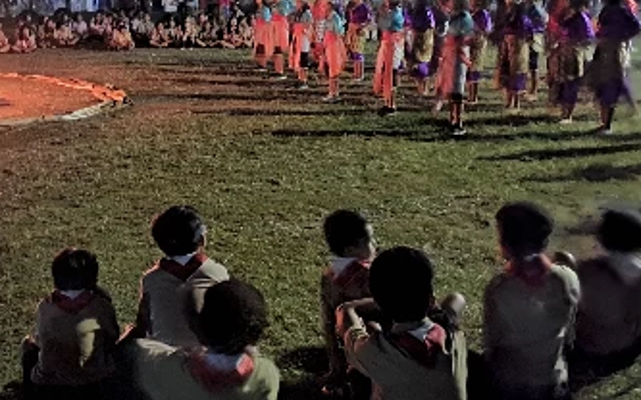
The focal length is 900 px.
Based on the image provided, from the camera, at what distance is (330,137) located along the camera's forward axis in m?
12.8

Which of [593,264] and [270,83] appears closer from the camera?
[593,264]

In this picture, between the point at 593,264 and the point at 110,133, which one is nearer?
the point at 593,264

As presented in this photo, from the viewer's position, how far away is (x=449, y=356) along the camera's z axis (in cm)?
417

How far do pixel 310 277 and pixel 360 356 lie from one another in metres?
3.03

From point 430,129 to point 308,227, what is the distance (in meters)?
5.27

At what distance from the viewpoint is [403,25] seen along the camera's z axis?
15162 mm

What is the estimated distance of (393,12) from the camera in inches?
595

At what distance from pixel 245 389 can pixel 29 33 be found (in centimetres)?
2424

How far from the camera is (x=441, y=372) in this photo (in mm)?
4135

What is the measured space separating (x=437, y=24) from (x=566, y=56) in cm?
354

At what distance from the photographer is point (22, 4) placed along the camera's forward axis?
115 feet

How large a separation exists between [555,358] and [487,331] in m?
0.38

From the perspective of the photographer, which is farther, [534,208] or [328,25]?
[328,25]

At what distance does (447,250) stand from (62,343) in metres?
4.00

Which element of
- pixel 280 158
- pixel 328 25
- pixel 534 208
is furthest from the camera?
pixel 328 25

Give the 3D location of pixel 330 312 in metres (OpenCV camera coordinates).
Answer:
(0.05, 0.65, 5.23)

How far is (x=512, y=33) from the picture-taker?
49.5 ft

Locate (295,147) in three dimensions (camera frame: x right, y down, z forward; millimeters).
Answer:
(-343, -714, 12188)

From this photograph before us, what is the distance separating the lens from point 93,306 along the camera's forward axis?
15.9 ft

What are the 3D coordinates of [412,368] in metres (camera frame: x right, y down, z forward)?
(0.41, 0.76, 4.10)

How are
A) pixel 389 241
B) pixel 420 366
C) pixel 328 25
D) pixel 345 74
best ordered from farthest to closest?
pixel 345 74 > pixel 328 25 > pixel 389 241 > pixel 420 366

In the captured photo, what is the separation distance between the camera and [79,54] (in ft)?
81.3
